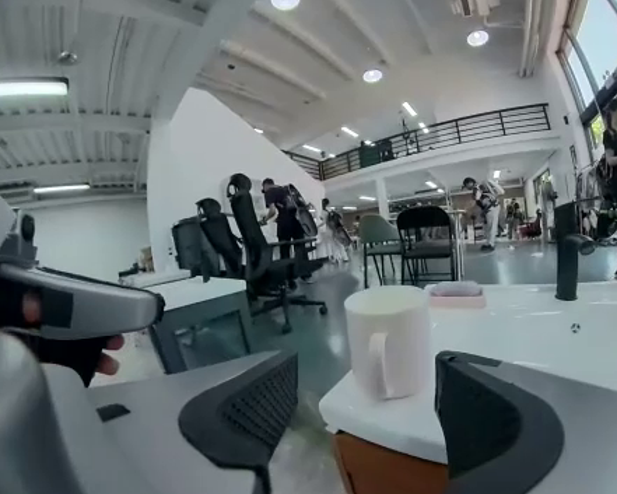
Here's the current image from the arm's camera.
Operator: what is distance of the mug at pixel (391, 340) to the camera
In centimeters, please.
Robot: 15.0cm
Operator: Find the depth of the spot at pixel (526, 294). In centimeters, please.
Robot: 26.3cm
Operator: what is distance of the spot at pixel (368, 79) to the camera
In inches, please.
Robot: 172.4in
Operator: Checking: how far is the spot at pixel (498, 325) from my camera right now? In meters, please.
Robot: 0.221m
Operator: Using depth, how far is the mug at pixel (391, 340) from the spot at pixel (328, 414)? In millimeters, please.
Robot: 110mm
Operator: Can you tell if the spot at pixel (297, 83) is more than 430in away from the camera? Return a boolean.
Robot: false
